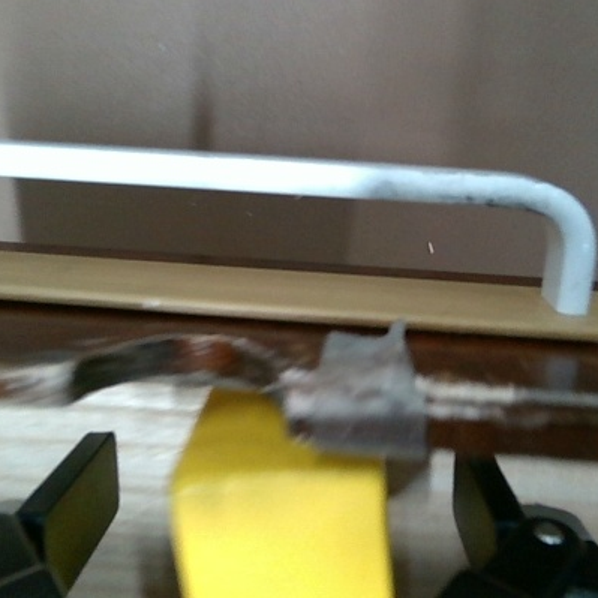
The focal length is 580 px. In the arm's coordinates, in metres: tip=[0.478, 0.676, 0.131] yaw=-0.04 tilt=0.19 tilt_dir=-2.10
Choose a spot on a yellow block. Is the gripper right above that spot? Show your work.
Yellow block: at (275, 516)
Where the gripper would land: (292, 451)
Gap right in the image ≈ 0.000 m
Gap up in the image ≈ 0.002 m
Image right, in the arm's axes = (cos(yaw), sin(yaw)) = (cos(-0.04), sin(-0.04)) = (0.999, -0.040)
Image up, in the arm's axes = (-sin(yaw), cos(yaw)) = (0.040, 0.999)
Move = gap right · image right + gap up · image up = 0.000 · (0.999, -0.040) + 0.002 · (0.040, 0.999) = (0.000, 0.002) m
New position = tip + move = (0.478, 0.676) + (0.000, 0.002) = (0.478, 0.678) m
Length of the move = √(0.000² + 0.002²) = 0.002 m
Lined up (within 0.02 m)? 0.002 < 0.02, so yes
